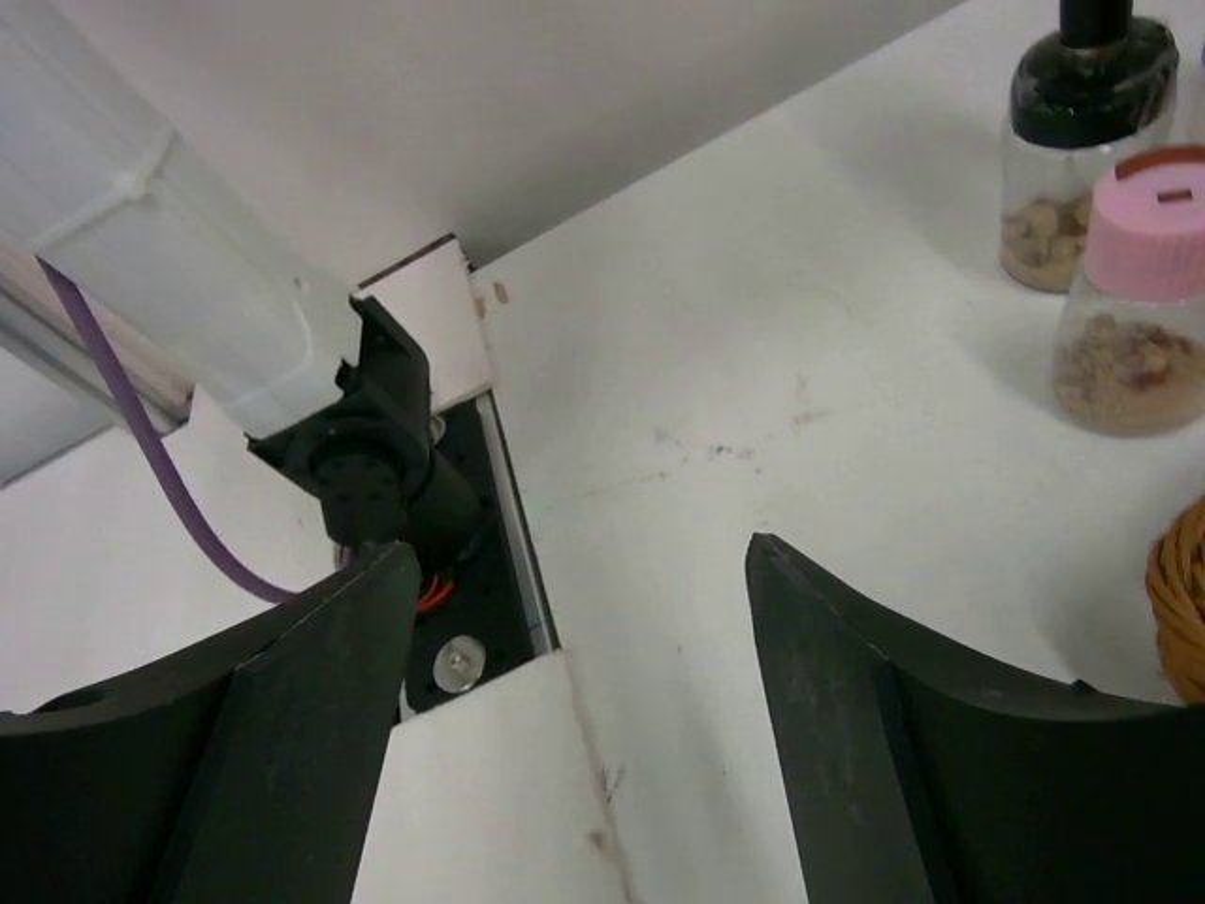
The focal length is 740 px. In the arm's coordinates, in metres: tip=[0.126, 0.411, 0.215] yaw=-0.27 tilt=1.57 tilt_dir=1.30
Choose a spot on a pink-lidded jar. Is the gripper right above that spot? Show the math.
Pink-lidded jar: pixel (1132, 328)
Spot straight below the gripper: (781, 803)
Offset right in the image ≈ 0.170 m
Offset up in the image ≈ 0.132 m
Image right, in the arm's axes = (cos(yaw), sin(yaw)) = (cos(-0.27), sin(-0.27)) = (0.964, -0.267)
Image up, in the arm's axes = (-sin(yaw), cos(yaw)) = (0.267, 0.964)
Move = offset right × image right + offset up × image up = 0.170 × (0.964, -0.267) + 0.132 × (0.267, 0.964) = (0.199, 0.082) m
New position = tip + move = (0.126, 0.411) + (0.199, 0.082) = (0.325, 0.493) m
Distance to move = √(0.199² + 0.082²) = 0.215 m
Lined up (within 0.02 m)? 0.215 ≥ 0.02, so no
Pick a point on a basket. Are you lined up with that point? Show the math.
Basket: pixel (1177, 556)
Spot straight below the gripper: (781, 803)
Offset right in the image ≈ 0.144 m
Offset up in the image ≈ 0.039 m
Image right, in the arm's axes = (cos(yaw), sin(yaw)) = (cos(-0.27), sin(-0.27)) = (0.964, -0.267)
Image up, in the arm's axes = (-sin(yaw), cos(yaw)) = (0.267, 0.964)
Move = offset right × image right + offset up × image up = 0.144 × (0.964, -0.267) + 0.039 × (0.267, 0.964) = (0.149, -0.001) m
New position = tip + move = (0.126, 0.411) + (0.149, -0.001) = (0.275, 0.410) m
Distance to move = √(0.149² + (-0.001)²) = 0.149 m
Lined up (within 0.02 m)? 0.149 ≥ 0.02, so no
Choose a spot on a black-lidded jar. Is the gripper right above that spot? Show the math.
Black-lidded jar: pixel (1094, 85)
Spot straight below the gripper: (781, 803)
Offset right in the image ≈ 0.187 m
Offset up in the image ≈ 0.218 m
Image right, in the arm's axes = (cos(yaw), sin(yaw)) = (cos(-0.27), sin(-0.27)) = (0.964, -0.267)
Image up, in the arm's axes = (-sin(yaw), cos(yaw)) = (0.267, 0.964)
Move = offset right × image right + offset up × image up = 0.187 × (0.964, -0.267) + 0.218 × (0.267, 0.964) = (0.238, 0.160) m
New position = tip + move = (0.126, 0.411) + (0.238, 0.160) = (0.364, 0.571) m
Distance to move = √(0.238² + 0.160²) = 0.287 m
Lined up (within 0.02 m)? 0.287 ≥ 0.02, so no
